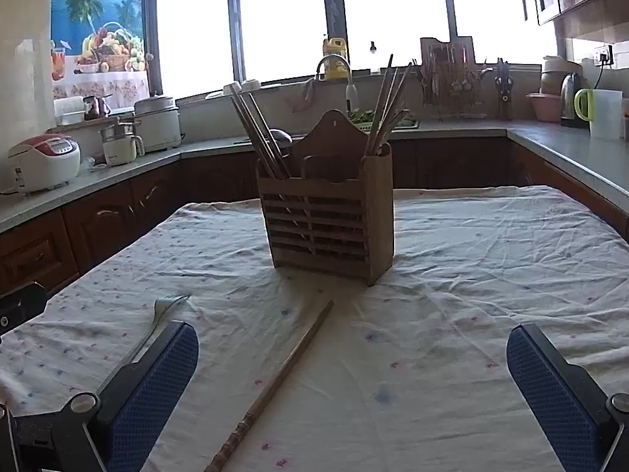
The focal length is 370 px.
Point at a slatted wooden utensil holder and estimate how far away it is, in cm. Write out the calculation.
Position in the image: (327, 225)
Opposite edges: (323, 116), (327, 272)
Size in pixels = √((327 − 323)² + (272 − 116)²) = 156 px
Actual size ≈ 18.7 cm
Distance from the camera = focal length × actual size / size in pixels = 370 × 18.7 / 156 = 44.4 cm
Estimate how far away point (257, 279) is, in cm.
43.2
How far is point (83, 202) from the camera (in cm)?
104.3
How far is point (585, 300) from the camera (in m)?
0.307
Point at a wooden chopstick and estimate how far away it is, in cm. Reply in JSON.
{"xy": [213, 471], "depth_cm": 17.6}
